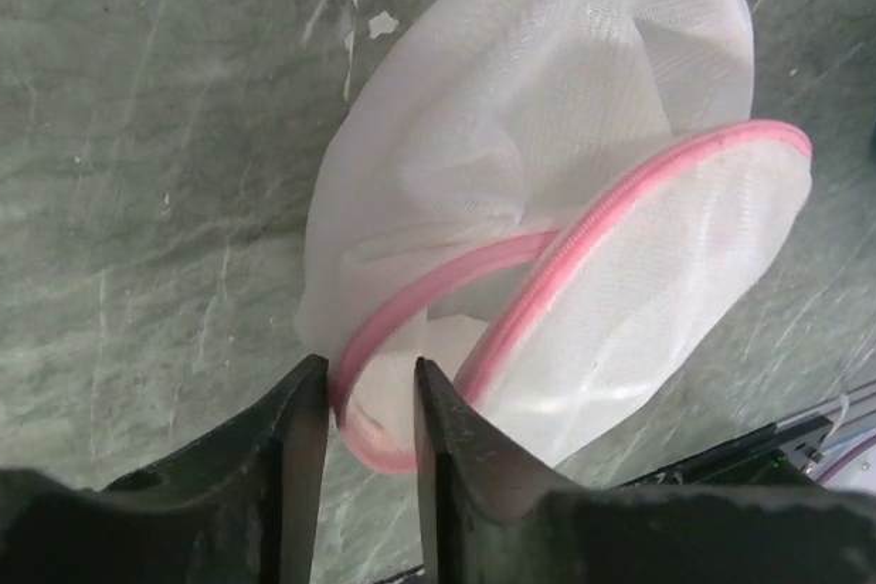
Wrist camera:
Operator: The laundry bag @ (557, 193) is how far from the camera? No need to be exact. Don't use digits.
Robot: Fifteen centimetres.
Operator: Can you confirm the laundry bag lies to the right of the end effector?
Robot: Yes.
